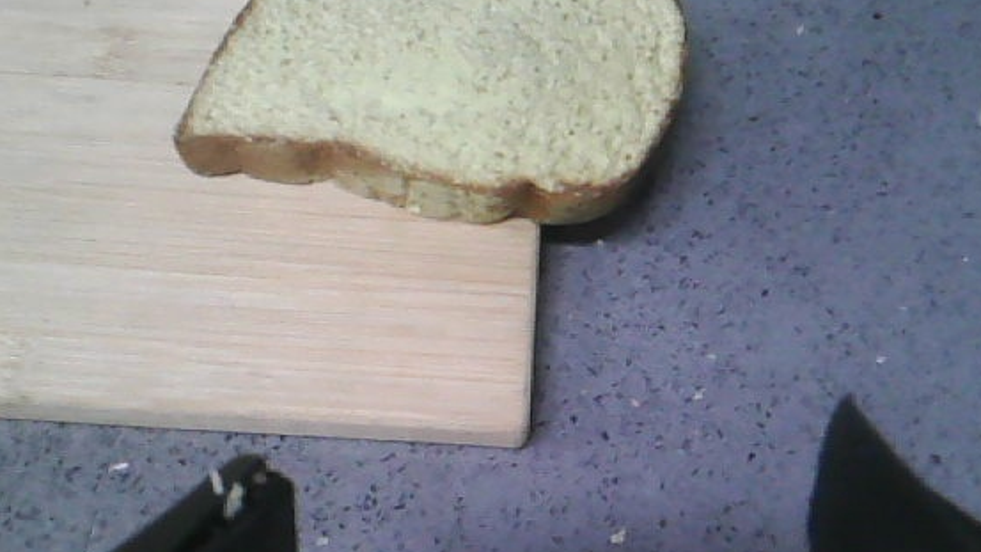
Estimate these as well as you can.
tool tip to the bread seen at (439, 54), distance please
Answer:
18.9 cm
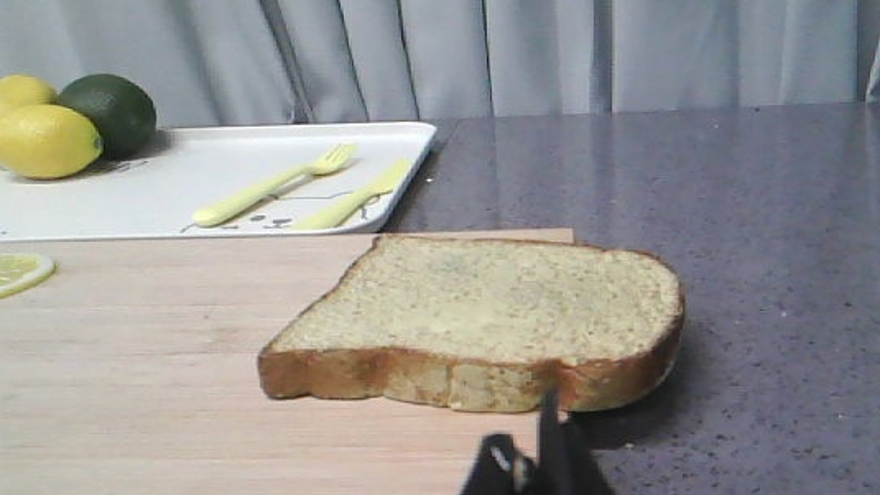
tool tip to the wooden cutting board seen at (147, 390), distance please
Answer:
22.8 cm
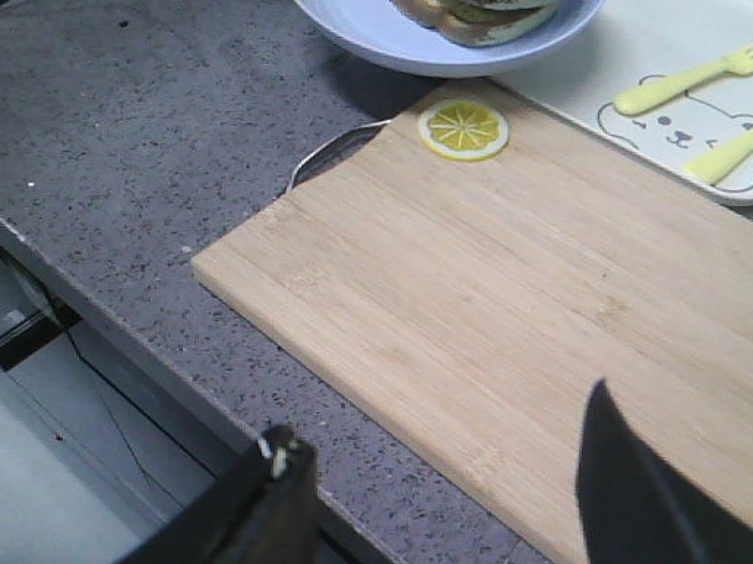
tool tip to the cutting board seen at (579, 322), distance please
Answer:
26.4 cm
